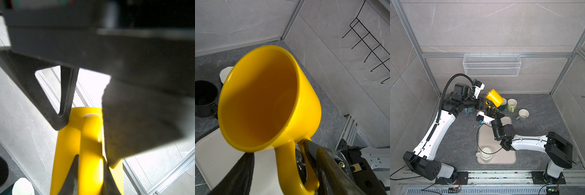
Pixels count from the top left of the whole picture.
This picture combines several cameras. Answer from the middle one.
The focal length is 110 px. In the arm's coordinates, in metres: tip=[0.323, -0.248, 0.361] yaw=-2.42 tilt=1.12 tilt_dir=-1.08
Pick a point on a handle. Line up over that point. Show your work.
Handle: at (286, 168)
Where the gripper would land: (284, 155)
Error right in the picture ≈ -0.007 m
Error up in the picture ≈ -0.010 m
Picture right, in the arm's axes = (cos(yaw), sin(yaw)) = (cos(-2.42), sin(-2.42)) = (-0.751, -0.661)
Picture up, in the arm's axes = (-sin(yaw), cos(yaw)) = (0.661, -0.751)
Move = error right × picture right + error up × picture up = -0.007 × (-0.751, -0.661) + (-0.010) × (0.661, -0.751) = (-0.001, 0.012) m
Goal = tip + move = (0.323, -0.248) + (-0.001, 0.012) = (0.322, -0.236) m
Length of the move = √((-0.001)² + 0.012²) = 0.012 m
Lined up already (within 0.02 m)? 0.012 < 0.02, so yes
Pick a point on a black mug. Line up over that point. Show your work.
Black mug: at (201, 98)
Where the gripper would land: (284, 155)
Error right in the picture ≈ -0.166 m
Error up in the picture ≈ 0.187 m
Picture right, in the arm's axes = (cos(yaw), sin(yaw)) = (cos(-2.42), sin(-2.42)) = (-0.751, -0.661)
Picture up, in the arm's axes = (-sin(yaw), cos(yaw)) = (0.661, -0.751)
Move = error right × picture right + error up × picture up = -0.166 × (-0.751, -0.661) + 0.187 × (0.661, -0.751) = (0.248, -0.031) m
Goal = tip + move = (0.323, -0.248) + (0.248, -0.031) = (0.571, -0.279) m
Length of the move = √(0.248² + (-0.031)²) = 0.250 m
Lined up already (within 0.02 m)? 0.250 ≥ 0.02, so no
